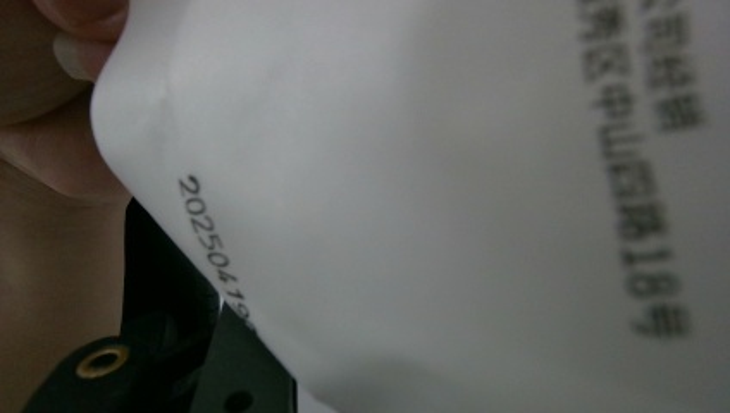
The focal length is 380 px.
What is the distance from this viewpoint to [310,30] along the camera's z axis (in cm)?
4.5
